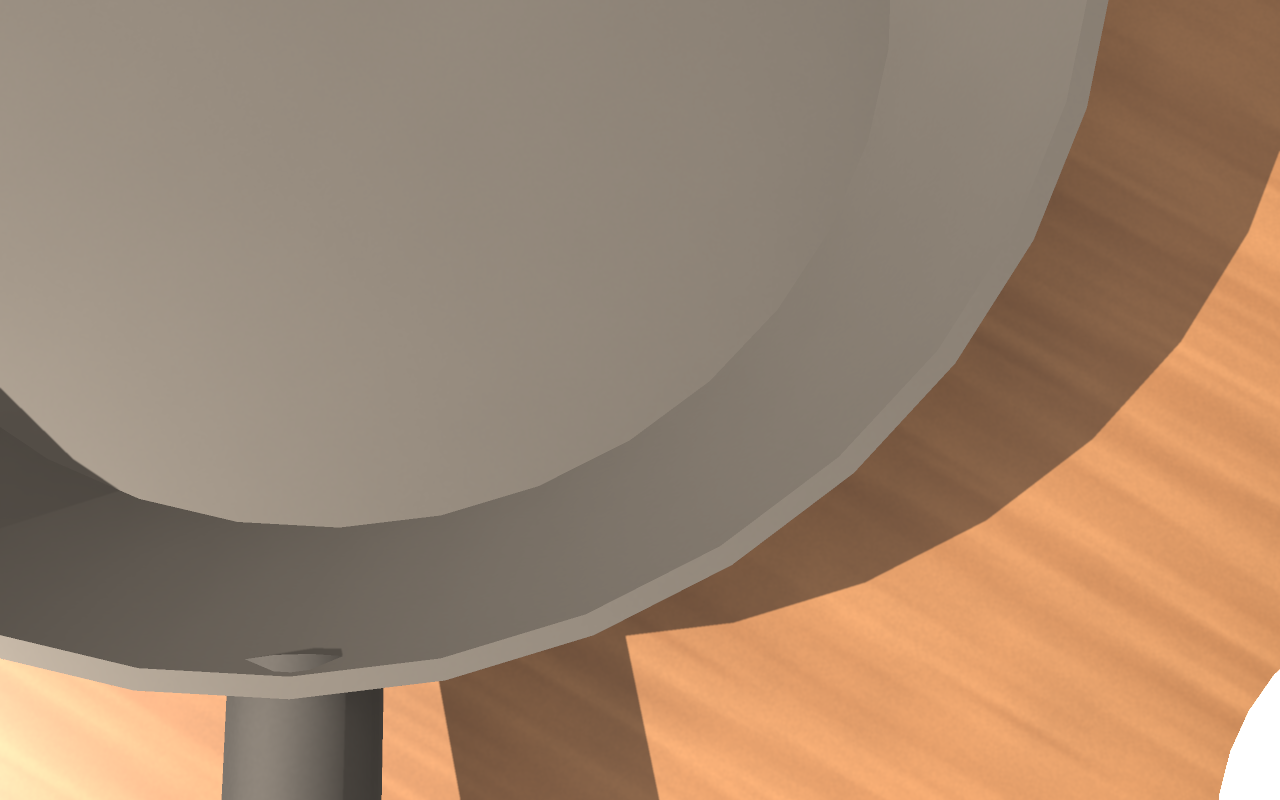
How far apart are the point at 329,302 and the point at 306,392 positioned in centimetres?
1.5

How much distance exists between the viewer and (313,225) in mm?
295

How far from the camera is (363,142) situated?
29.7 cm

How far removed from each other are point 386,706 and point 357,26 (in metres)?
0.11

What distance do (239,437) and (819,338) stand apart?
0.308 feet

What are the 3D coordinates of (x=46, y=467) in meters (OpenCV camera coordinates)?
(-0.094, 0.011, 0.286)

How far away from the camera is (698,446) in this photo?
27.4cm

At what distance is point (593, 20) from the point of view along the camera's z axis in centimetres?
30.1

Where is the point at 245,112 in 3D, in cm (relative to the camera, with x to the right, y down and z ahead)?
(-6.5, -4.7, 29.8)

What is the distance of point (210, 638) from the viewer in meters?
0.25

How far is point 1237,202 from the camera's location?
300 millimetres

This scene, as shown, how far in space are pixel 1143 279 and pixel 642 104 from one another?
0.09 meters

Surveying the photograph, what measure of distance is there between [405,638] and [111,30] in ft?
0.40

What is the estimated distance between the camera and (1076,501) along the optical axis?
0.29 metres

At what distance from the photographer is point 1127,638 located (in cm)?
28.8

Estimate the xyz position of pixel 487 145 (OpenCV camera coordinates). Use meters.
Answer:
(-0.025, -0.042, 0.297)

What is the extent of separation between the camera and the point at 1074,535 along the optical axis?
0.953ft

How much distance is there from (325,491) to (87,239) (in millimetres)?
58
